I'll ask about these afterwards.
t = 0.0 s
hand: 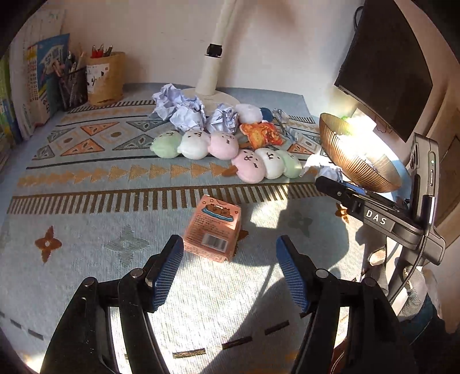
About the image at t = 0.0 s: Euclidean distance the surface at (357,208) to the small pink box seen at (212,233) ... 13.0 centimetres
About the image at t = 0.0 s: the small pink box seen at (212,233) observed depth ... 14.8 centimetres
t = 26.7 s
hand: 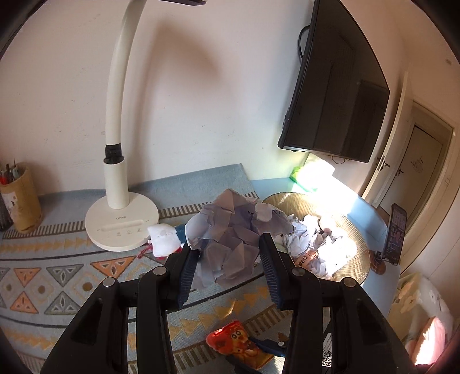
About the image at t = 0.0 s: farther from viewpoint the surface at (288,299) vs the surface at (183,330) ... The surface at (288,299)
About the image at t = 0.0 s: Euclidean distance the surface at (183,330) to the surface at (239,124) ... 33.5 centimetres
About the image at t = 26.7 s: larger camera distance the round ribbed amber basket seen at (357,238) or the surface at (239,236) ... The round ribbed amber basket seen at (357,238)
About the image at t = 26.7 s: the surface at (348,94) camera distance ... 41.8 centimetres
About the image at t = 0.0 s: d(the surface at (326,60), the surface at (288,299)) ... 65.6 centimetres
